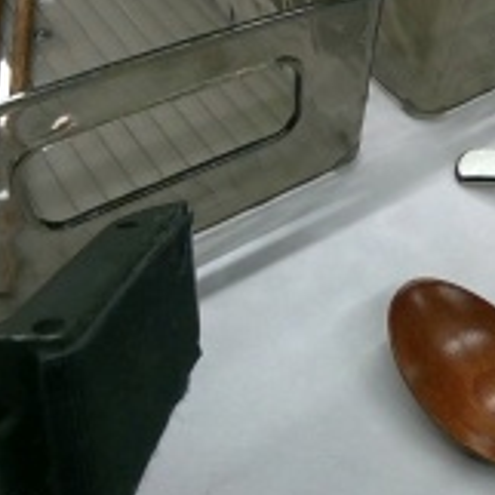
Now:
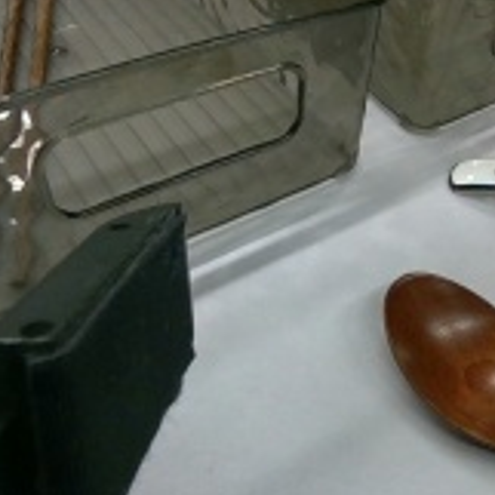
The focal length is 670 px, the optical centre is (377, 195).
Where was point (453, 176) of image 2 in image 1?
[459, 167]
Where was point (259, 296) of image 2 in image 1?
[257, 302]
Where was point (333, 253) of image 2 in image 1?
[334, 253]
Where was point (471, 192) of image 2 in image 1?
[479, 183]
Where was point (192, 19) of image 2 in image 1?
out of view
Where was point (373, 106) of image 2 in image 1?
[376, 90]
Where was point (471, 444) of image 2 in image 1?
[480, 460]
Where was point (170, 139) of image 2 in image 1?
[162, 130]
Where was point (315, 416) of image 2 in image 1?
[316, 432]
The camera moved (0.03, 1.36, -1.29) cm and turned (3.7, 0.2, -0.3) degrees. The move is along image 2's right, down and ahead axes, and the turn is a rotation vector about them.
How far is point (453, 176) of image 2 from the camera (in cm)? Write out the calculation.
In image 1: (459, 167)
Lens distortion: small
Without the rotation = (459, 167) rotated by (-3.7, -0.2, 0.3) degrees = (457, 211)
Shift in y = 211 - 176 = 35 px
Pixels from centre = 211 - 195 = 16 px
Depth = (focal length * move down - pixels from centre * move ahead) / shift = (670 * 1.36 - 16 * (-1.29)) / 35 = (911.2 - (-20.64)) / 35 = 931.84 / 35 = 26.6 cm
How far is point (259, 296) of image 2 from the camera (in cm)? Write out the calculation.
In image 1: (257, 302)
Lens distortion: small
Without the rotation = (257, 302) rotated by (-3.7, -0.2, 0.3) degrees = (252, 346)
Shift in y = 346 - 296 = 50 px
Pixels from centre = 346 - 195 = 151 px
Depth = (focal length * move down - pixels from centre * move ahead) / shift = (670 * 1.36 - 151 * (-1.29)) / 50 = (911.2 - (-194.79)) / 50 = 1105.99 / 50 = 22.1 cm
